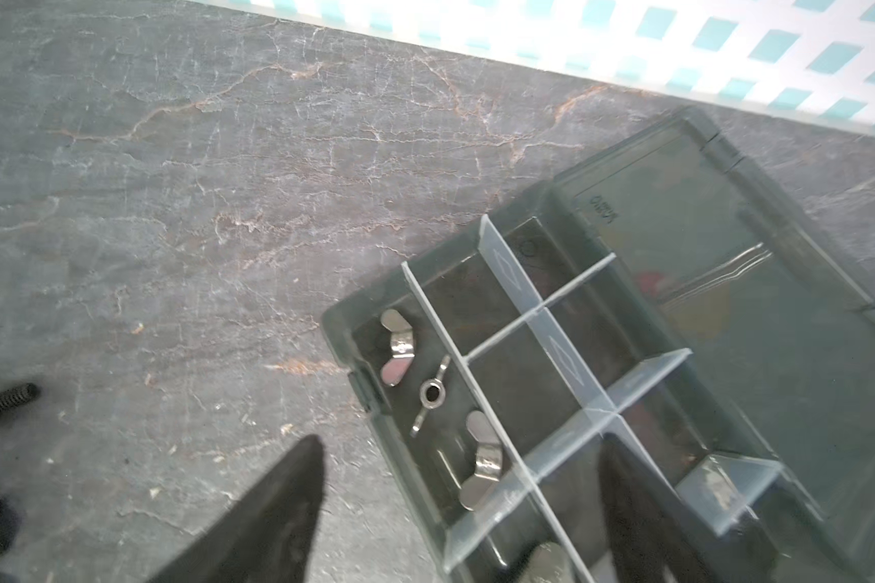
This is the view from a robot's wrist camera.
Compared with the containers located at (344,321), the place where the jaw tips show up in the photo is lower.
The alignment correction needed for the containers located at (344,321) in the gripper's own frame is 81 mm to the left and 58 mm down.
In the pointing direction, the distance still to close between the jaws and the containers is 143 mm.
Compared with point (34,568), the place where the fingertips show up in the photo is higher.
